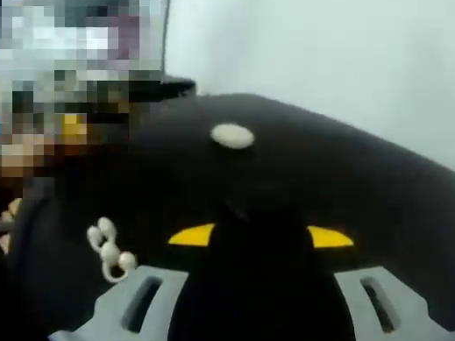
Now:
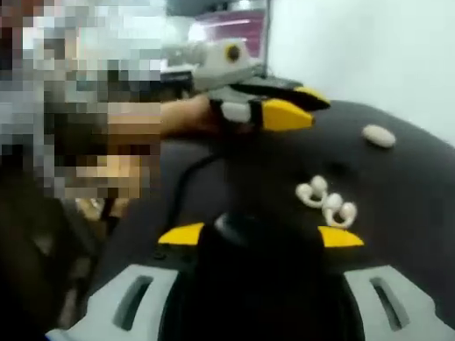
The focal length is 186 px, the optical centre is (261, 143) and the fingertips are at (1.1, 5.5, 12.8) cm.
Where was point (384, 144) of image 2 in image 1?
[235, 146]
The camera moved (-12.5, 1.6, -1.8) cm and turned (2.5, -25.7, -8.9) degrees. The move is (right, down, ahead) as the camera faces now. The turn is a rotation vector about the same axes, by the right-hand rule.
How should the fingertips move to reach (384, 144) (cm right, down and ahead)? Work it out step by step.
In image 1: (235, 146)
Lens distortion: too large to triangulate
Depth by eye ≈ 26.0 cm
Right of the camera ≈ 20.3 cm
Down from the camera ≈ 0.2 cm
Offset = (right, down, depth) - fingertips = (20.3, 0.2, 26.0) - (1.1, 5.5, 12.8) = (19.2, -5.3, 13.2) cm
Is that point where the fingertips would close? no
